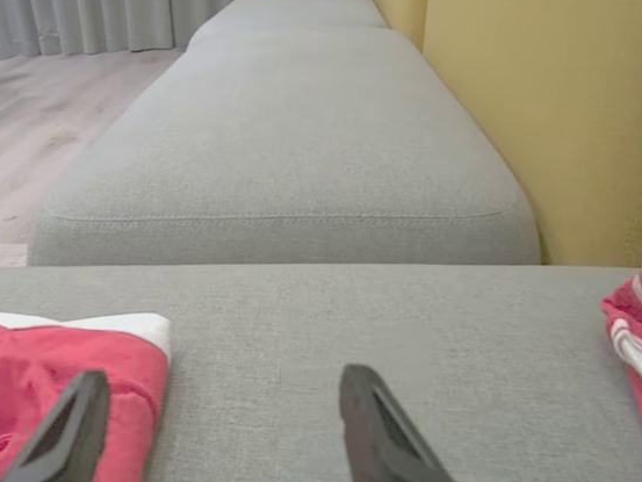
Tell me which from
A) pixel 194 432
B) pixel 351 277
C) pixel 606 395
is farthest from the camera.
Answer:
pixel 351 277

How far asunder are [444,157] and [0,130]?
2.059 m

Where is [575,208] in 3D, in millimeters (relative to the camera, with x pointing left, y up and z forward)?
(-244, 28, 621)

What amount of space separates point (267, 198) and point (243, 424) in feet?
1.272

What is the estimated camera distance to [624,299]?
0.336m

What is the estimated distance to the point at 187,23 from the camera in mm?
3707

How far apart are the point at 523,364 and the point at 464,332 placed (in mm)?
37

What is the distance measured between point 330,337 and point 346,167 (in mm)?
367

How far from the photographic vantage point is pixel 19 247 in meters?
1.289

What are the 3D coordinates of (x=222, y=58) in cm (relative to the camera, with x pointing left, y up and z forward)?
(19.9, 35.8, 119.3)

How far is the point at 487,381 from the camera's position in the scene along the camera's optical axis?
301 millimetres

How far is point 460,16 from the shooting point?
45.91 inches

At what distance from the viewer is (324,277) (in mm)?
413

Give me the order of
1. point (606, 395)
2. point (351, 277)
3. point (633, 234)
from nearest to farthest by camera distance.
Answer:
point (606, 395)
point (351, 277)
point (633, 234)

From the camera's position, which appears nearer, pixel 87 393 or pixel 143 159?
pixel 87 393

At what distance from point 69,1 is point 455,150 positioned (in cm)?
361.7

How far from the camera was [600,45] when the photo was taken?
60.6 centimetres

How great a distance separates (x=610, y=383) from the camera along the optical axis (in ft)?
1.010

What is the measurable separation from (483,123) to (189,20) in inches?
125.59

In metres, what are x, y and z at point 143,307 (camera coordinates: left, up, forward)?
(0.114, -0.041, 0.357)

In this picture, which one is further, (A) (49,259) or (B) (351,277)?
(A) (49,259)

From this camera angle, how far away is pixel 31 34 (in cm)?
365.8
